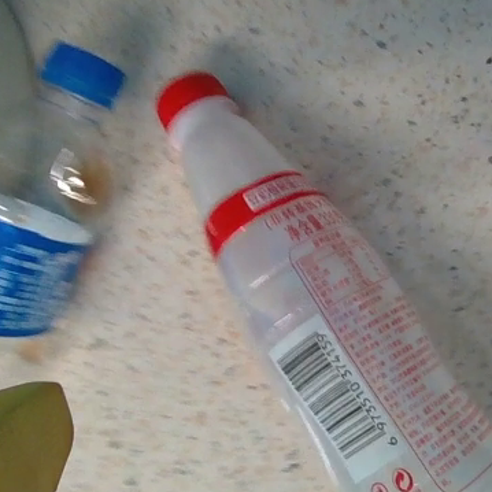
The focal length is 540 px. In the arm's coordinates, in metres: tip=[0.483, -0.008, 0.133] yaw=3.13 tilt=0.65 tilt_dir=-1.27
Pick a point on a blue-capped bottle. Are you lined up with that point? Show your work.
Blue-capped bottle: pixel (17, 232)
Where the gripper would land if lowered vertically: (383, 362)
Offset right in the image ~ -0.136 m
Offset up in the image ~ 0.042 m
Image right, in the arm's axes = (cos(yaw), sin(yaw)) = (cos(3.13), sin(3.13)) = (-1.000, 0.012)
Image up, in the arm's axes = (-sin(yaw), cos(yaw)) = (-0.012, -1.000)
Move = offset right * image right + offset up * image up = -0.136 * (-1.000, 0.012) + 0.042 * (-0.012, -1.000) = (0.135, -0.044) m
Target = tip + move = (0.483, -0.008) + (0.135, -0.044) = (0.618, -0.052) m
Distance to move = sqrt(0.135**2 + (-0.044)**2) = 0.142 m
Lined up (within 0.02 m)? 0.142 >= 0.02, so no
